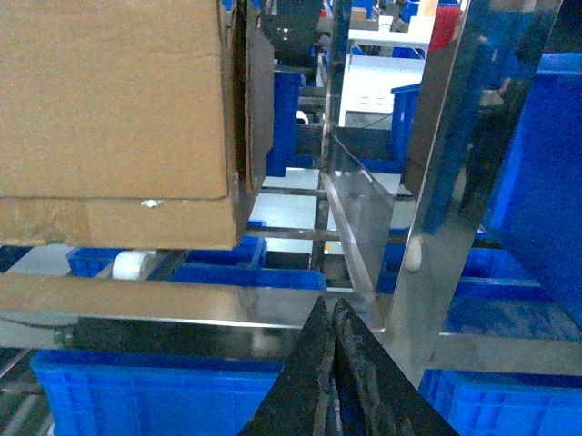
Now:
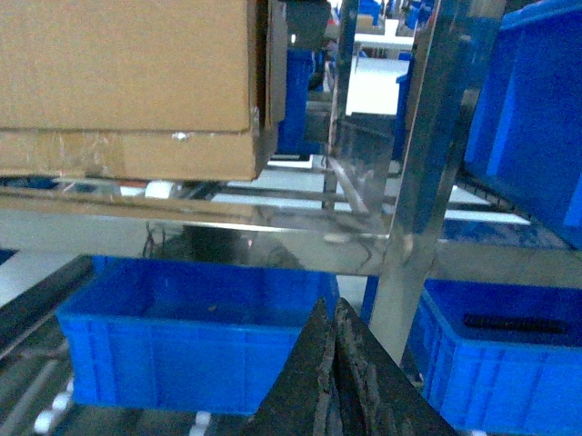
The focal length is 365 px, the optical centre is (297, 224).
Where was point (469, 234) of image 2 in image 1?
[475, 324]
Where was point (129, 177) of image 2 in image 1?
[96, 246]
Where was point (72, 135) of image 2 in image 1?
[28, 203]
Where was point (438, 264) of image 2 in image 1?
[440, 356]
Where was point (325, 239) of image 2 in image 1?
hidden
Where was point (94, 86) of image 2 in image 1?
[49, 152]
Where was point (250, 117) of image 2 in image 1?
[228, 183]
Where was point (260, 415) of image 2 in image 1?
on the gripper
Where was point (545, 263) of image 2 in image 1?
[558, 353]
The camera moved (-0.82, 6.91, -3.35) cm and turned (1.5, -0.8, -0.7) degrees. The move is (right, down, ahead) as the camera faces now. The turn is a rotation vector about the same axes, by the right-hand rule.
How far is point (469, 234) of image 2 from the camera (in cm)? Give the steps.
Match in image 1: (475, 324)
Lens distortion: small
With the camera's turn undone = (475, 324) rotated by (-1.5, 0.8, 0.7) degrees = (481, 337)
Disparity in y = 337 - 234 = 103 px
Pixels from centre = 337 - 224 = 113 px
Depth = (focal length * move down - pixels from centre * move ahead) / disparity = (365 * 6.91 - 113 * (-3.35)) / 103 = (2522.15 - (-378.55)) / 103 = 2900.7 / 103 = 28.2 cm
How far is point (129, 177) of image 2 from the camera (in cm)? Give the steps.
Match in image 1: (96, 246)
Lens distortion: small
With the camera's turn undone = (96, 246) rotated by (-1.5, 0.8, 0.7) degrees = (102, 253)
Disparity in y = 253 - 177 = 76 px
Pixels from centre = 253 - 224 = 29 px
Depth = (focal length * move down - pixels from centre * move ahead) / disparity = (365 * 6.91 - 29 * (-3.35)) / 76 = (2522.15 - (-97.15)) / 76 = 2619.3 / 76 = 34.5 cm
